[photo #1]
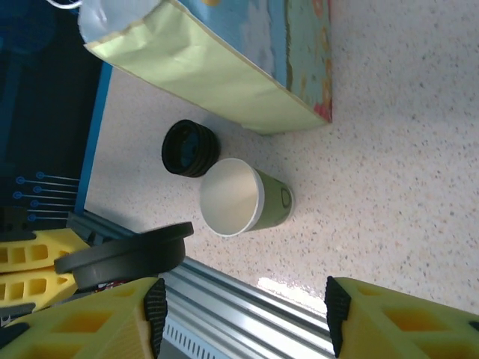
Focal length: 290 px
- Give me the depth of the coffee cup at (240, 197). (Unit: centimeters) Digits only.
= 40.5
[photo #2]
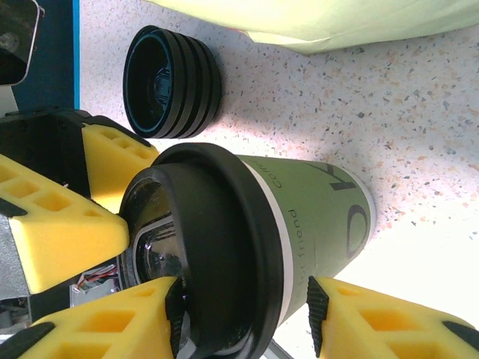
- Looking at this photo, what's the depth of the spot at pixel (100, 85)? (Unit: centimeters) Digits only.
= 47.9
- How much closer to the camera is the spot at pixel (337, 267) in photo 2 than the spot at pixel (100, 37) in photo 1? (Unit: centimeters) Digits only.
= 10.0
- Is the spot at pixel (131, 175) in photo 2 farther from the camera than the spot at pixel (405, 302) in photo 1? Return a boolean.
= true
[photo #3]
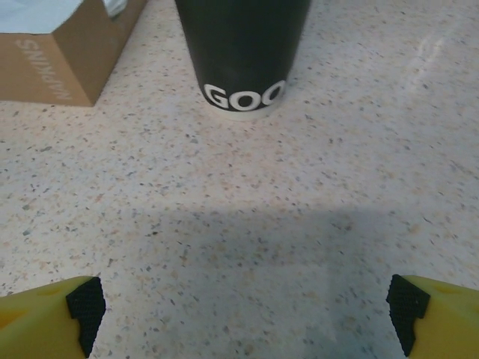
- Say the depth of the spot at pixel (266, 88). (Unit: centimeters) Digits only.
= 18.5
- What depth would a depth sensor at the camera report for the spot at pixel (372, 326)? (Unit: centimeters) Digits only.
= 14.3
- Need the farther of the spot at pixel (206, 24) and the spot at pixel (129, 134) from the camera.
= spot at pixel (129, 134)
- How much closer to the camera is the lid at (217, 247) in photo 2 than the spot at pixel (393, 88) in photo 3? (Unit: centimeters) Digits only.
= 14.7
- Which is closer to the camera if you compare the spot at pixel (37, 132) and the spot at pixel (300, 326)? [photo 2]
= spot at pixel (37, 132)
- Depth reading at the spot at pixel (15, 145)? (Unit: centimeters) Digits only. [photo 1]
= 68.8
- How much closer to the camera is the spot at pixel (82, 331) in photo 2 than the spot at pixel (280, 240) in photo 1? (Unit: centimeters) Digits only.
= 34.2
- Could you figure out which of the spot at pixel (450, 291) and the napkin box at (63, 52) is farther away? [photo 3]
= napkin box at (63, 52)
